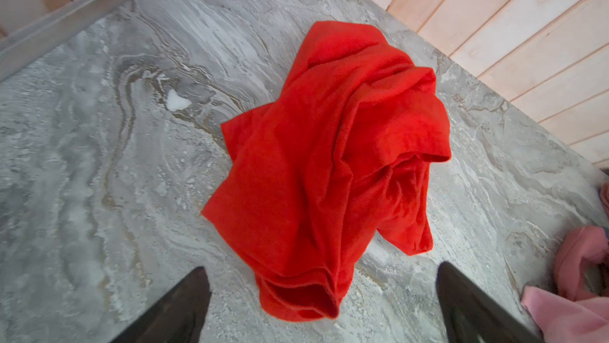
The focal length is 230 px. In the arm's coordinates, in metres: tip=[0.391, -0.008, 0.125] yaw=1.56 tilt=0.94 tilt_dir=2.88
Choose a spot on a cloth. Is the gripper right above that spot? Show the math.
Cloth: at (330, 175)
Going straight down, the gripper lands at: (286, 271)
Offset right in the image ≈ 0.029 m
Offset up in the image ≈ 0.061 m
Image right, in the arm's axes = (cos(yaw), sin(yaw)) = (cos(1.56), sin(1.56)) = (0.011, 1.000)
Image up, in the arm's axes = (-sin(yaw), cos(yaw)) = (-1.000, 0.011)
Move = offset right × image right + offset up × image up = 0.029 × (0.011, 1.000) + 0.061 × (-1.000, 0.011) = (-0.061, 0.030) m
New position = tip + move = (0.391, -0.008) + (-0.061, 0.030) = (0.330, 0.022) m
Distance to move = √((-0.061)² + 0.030²) = 0.068 m
Lined up (within 0.02 m)? 0.068 ≥ 0.02, so no
